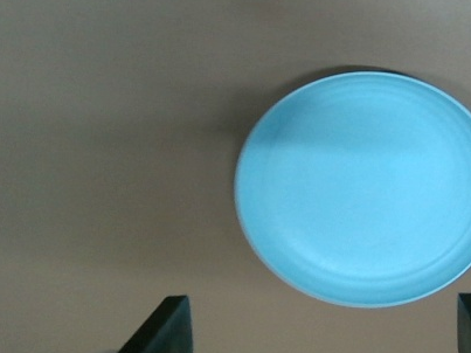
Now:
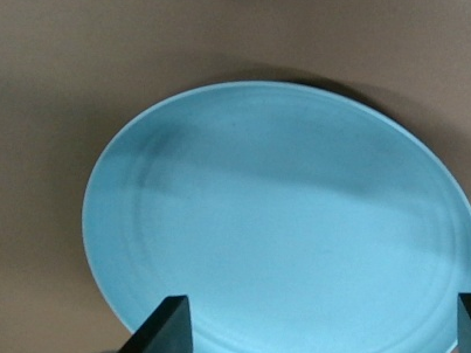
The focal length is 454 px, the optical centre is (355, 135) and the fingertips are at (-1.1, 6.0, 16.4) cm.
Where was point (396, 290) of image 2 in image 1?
[443, 213]
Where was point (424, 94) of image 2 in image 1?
[451, 74]
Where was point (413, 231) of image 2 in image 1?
[452, 169]
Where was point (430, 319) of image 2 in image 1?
[468, 231]
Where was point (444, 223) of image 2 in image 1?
out of view
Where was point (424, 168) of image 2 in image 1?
[458, 122]
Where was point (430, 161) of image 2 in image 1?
[462, 116]
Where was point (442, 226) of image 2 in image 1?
out of view
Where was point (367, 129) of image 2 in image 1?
[419, 100]
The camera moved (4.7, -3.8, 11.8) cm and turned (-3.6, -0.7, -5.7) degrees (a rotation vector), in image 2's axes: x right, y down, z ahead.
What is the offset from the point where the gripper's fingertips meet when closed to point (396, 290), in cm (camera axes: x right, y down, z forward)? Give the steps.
Same point in image 1: (443, 213)
Lens distortion: small
With the camera's turn undone = (443, 213) rotated by (3.6, 0.7, 5.7) degrees = (441, 193)
Shift in y = 193 − 290 = -97 px
Pixels from centre = 193 − 135 = 58 px
Depth = (focal length × move down − pixels from centre × move ahead) / shift = (454 × (-3.8) − 58 × 11.8) / (-97) = (-1725.2 − 684.4) / (-97) = -2409.6 / (-97) = 24.8 cm
Right of the camera = (x − centre x) × depth / focal length = (396 − 355) × 24.8 / 454 = 2.2 cm
Down from the camera = (y − centre y) × depth / focal length = (290 − 135) × 24.8 / 454 = 8.5 cm
From the fingertips = (right, down, depth) − fingertips = (2.2, 8.5, 24.8) − (-1.1, 6.0, 16.4) = (3.3, 2.5, 8.4) cm
Between the fingers? no
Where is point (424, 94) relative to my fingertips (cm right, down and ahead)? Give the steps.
Same point in image 1: (451, 74)
Lens distortion: small
With the camera's turn undone = (451, 74) rotated by (3.6, 0.7, 5.7) degrees = (465, 55)
Shift in x = 465 − 424 = 41 px
Pixels from centre = 465 − 355 = 110 px
Depth = (focal length × move right − pixels from centre × move ahead) / shift = (454 × 4.7 − 110 × 11.8) / 41 = (2133.8 − 1298) / 41 = 835.8 / 41 = 20.4 cm
Right of the camera = (x − centre x) × depth / focal length = (424 − 355) × 20.4 / 454 = 3.1 cm
Down from the camera = (y − centre y) × depth / focal length = (94 − 135) × 20.4 / 454 = -1.8 cm
From the fingertips = (right, down, depth) − fingertips = (3.1, -1.8, 20.4) − (-1.1, 6.0, 16.4) = (4.2, -7.8, 4.0) cm
Between the fingers? no
